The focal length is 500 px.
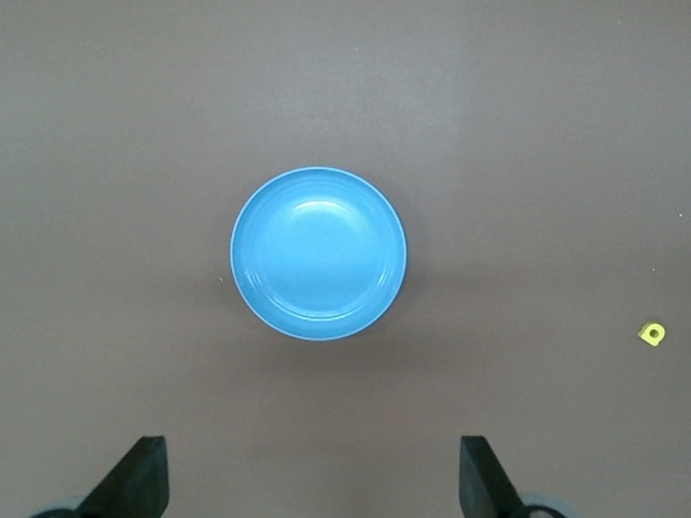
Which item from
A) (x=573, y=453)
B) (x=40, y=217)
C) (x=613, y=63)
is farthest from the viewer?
(x=573, y=453)

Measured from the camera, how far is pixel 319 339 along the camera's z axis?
570mm

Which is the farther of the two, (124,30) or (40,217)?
(40,217)

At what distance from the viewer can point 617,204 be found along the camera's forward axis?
56.6 centimetres

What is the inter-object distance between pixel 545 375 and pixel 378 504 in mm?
267

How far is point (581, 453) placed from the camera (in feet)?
2.03

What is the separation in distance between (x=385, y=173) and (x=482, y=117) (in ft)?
0.41

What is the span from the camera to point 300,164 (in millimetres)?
564

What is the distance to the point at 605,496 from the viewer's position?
628 mm

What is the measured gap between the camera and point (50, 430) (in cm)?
62.2

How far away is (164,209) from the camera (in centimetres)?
57.4

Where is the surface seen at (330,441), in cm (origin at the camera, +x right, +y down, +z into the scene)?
(-1.9, 22.8, 62.0)

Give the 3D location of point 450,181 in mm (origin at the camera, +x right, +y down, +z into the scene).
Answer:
(119, -88, 565)

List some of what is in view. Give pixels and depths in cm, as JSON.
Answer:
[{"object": "blue plate", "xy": [318, 255], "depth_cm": 57.4}]

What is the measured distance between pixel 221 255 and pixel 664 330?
536 millimetres

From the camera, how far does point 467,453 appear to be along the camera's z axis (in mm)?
154

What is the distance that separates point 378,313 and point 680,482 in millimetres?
450

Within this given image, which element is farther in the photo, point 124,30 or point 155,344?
point 155,344
